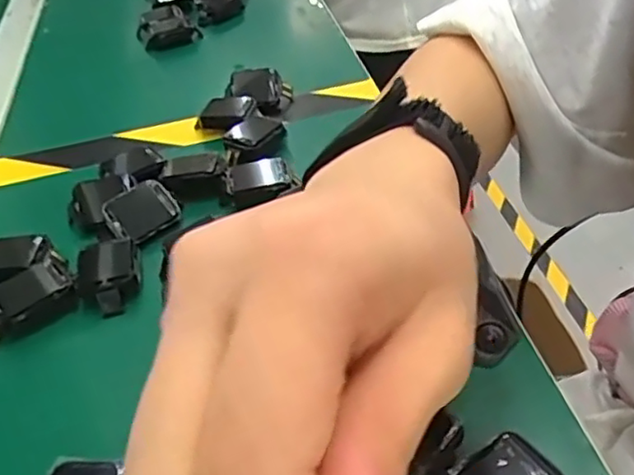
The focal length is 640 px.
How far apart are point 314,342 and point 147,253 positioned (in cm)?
30.4

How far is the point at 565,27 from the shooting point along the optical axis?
0.277 meters

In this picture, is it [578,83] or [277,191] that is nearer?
[578,83]

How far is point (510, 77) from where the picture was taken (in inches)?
11.71

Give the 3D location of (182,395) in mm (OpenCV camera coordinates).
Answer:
(-23, 27, 111)

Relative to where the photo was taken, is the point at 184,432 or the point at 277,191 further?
the point at 277,191

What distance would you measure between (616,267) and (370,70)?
0.621 meters

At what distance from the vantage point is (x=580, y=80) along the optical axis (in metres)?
0.281

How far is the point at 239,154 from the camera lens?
1.450 feet

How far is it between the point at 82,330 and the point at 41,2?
21.70 inches

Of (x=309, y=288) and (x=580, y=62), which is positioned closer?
(x=309, y=288)

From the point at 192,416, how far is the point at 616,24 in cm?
24.0

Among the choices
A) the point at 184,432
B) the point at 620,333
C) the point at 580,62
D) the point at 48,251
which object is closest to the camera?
the point at 184,432

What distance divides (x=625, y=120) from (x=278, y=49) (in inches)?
28.08

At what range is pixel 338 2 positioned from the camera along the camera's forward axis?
0.952 meters

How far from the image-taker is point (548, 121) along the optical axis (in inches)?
11.66

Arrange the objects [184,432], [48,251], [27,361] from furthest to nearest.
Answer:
1. [48,251]
2. [27,361]
3. [184,432]

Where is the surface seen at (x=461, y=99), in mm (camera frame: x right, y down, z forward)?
(74, -70, 317)

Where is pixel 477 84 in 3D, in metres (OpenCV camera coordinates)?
(0.081, -0.077, 0.313)

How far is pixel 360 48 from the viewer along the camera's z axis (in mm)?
1000

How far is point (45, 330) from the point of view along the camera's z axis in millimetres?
355

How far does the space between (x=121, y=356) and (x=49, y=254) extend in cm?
9.0

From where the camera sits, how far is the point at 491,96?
31.4cm
